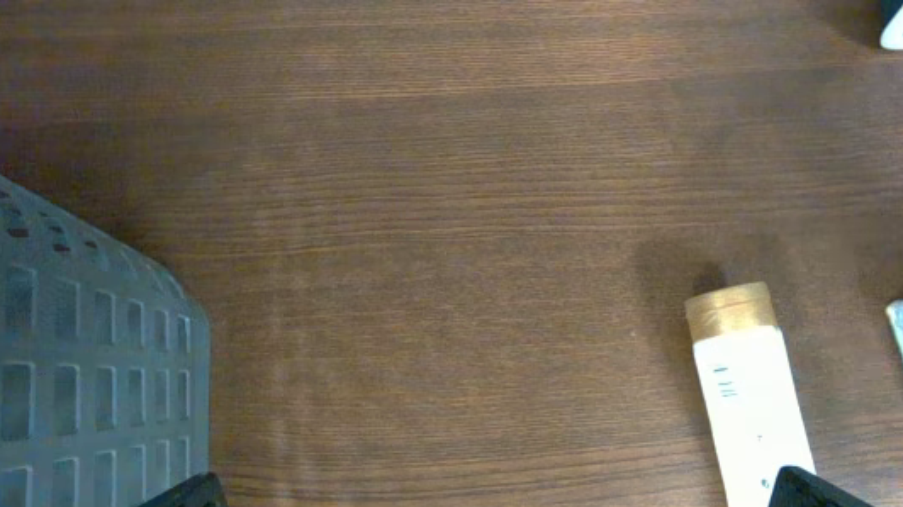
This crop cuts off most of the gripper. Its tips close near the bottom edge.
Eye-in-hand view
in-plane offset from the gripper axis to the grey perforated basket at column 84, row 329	Left 17.0 centimeters, down 3.4 centimeters
